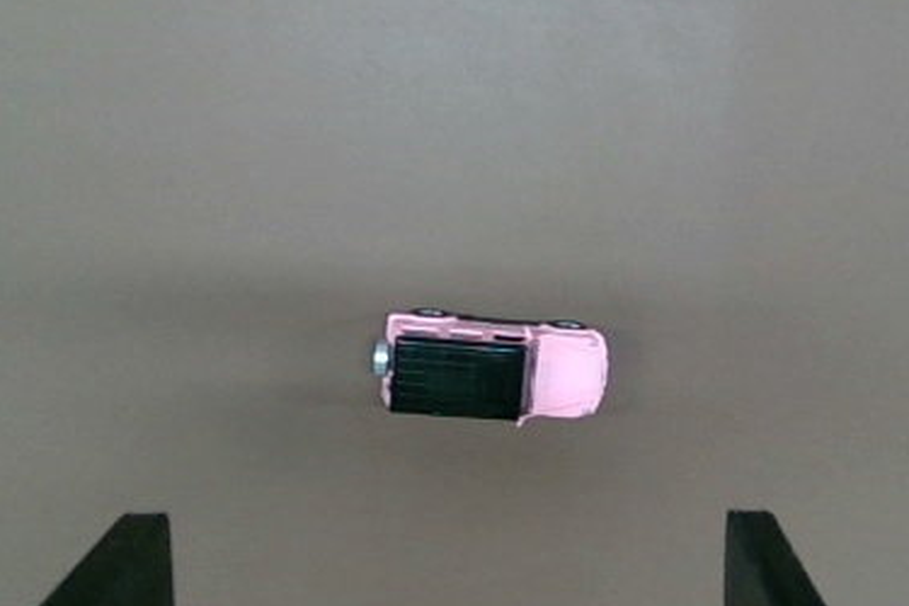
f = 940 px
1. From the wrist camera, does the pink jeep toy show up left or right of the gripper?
left
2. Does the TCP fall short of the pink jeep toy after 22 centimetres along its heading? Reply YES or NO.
YES
